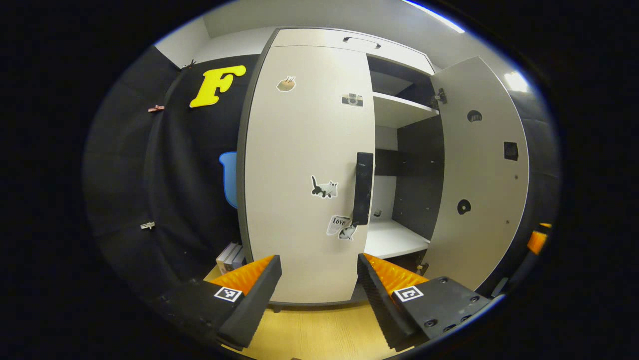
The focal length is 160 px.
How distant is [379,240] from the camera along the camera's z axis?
456 mm

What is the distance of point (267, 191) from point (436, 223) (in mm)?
462

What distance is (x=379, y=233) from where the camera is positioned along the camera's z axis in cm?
51.2

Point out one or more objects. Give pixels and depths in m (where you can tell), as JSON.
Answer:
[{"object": "wooden table", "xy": [320, 330]}, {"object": "black handle", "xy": [363, 188], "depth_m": 0.267}]

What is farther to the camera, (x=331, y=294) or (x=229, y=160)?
(x=229, y=160)

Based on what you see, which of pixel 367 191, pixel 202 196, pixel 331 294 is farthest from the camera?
pixel 202 196

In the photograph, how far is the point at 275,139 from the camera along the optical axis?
278 millimetres

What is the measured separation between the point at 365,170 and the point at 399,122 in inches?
15.65

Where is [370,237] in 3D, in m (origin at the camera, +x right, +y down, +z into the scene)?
(0.171, 0.210, 0.483)

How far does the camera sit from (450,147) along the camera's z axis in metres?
0.311

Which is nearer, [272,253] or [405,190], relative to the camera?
[272,253]

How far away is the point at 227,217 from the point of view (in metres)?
0.649

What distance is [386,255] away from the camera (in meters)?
0.368

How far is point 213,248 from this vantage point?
648 mm

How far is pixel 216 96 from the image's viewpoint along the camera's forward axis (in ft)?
1.870

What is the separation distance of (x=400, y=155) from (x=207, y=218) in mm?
956

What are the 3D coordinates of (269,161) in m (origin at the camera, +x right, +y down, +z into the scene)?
(-0.091, -0.042, 0.281)

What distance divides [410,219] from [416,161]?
0.248 meters
